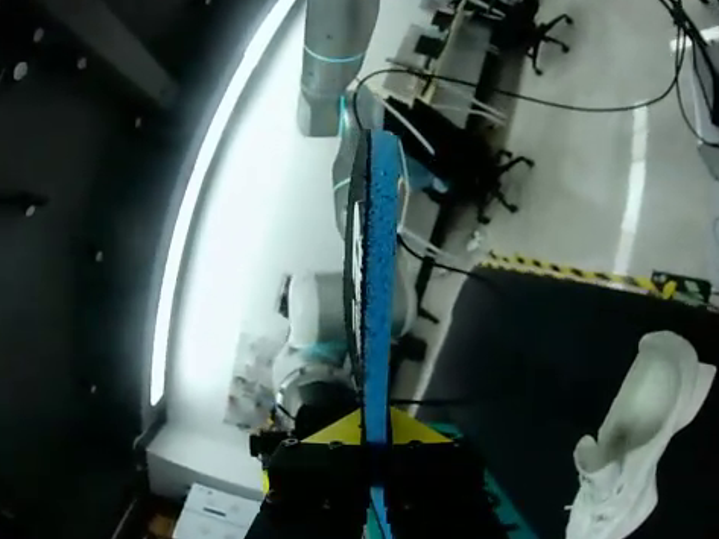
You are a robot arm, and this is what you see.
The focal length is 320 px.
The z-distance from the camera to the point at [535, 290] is 0.57 m.
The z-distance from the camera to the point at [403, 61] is 2.79 m.
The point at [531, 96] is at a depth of 2.11 m.
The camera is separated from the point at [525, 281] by 0.61 m.
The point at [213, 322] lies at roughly 3.06 m from the camera.
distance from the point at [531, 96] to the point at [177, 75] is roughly 3.19 m
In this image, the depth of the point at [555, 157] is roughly 1.68 m.
